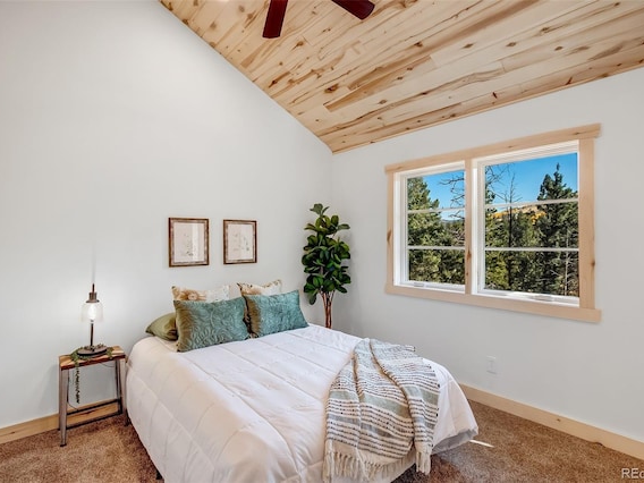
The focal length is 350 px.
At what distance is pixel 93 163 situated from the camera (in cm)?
286

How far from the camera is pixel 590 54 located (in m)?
2.19

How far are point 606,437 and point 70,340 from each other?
393cm

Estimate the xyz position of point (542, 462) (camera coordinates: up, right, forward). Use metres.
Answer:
(-1.38, 1.38, 2.14)

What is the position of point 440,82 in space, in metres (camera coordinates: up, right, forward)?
(1.28, 0.96, 2.78)

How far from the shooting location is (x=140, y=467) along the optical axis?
86.0 inches

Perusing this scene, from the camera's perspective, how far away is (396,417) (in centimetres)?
174

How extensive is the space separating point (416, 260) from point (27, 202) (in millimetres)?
3350

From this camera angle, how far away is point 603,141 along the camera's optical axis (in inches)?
91.4

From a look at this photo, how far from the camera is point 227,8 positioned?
2.98 m

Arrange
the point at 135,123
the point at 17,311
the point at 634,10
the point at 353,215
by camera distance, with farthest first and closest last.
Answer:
the point at 353,215, the point at 135,123, the point at 17,311, the point at 634,10

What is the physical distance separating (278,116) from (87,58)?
1.77 metres

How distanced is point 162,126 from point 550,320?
360 centimetres

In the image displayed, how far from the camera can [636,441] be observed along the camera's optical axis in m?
2.18

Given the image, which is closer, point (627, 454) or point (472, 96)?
point (627, 454)

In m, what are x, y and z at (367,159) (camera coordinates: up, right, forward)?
(0.94, 0.53, 3.97)

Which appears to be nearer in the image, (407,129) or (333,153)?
(407,129)

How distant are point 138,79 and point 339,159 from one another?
2.24 meters

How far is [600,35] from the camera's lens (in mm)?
2060

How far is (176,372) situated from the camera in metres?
2.22

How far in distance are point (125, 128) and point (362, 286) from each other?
9.19ft

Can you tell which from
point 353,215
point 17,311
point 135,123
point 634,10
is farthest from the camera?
point 353,215

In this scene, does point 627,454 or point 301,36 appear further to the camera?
point 301,36
